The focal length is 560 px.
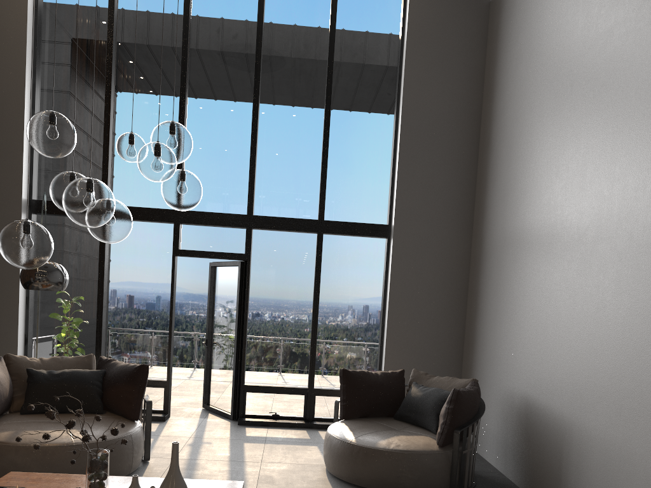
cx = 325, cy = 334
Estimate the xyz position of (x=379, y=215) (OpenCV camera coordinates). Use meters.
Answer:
(0.66, -1.47, 6.86)

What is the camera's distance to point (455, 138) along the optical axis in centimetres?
658

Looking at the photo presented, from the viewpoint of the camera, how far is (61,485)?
3.29 meters

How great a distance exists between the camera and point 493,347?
227 inches

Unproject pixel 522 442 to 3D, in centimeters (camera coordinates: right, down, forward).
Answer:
(174, 96, 492)

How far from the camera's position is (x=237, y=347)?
6827 millimetres

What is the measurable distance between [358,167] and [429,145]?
0.87m

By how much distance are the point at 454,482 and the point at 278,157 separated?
14.2 ft

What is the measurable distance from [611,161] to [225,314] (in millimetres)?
4757

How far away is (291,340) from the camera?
6.89m

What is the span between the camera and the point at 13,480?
334 centimetres

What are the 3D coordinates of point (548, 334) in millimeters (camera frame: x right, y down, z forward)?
(1824, 0, 4542)

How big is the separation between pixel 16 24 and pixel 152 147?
5.15 m

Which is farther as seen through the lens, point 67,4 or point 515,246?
point 67,4

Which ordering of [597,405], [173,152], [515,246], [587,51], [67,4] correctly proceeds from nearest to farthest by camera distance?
[173,152] → [597,405] → [587,51] → [515,246] → [67,4]

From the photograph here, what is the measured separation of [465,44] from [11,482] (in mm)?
6406

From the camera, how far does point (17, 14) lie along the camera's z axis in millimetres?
6211

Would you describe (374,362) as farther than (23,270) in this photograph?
Yes

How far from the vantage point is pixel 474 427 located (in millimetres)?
4771

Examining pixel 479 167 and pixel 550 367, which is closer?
pixel 550 367

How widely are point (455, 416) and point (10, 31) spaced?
20.8 ft

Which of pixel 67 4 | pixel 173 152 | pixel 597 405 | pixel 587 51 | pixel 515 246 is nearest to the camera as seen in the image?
pixel 173 152

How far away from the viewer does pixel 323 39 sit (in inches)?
263
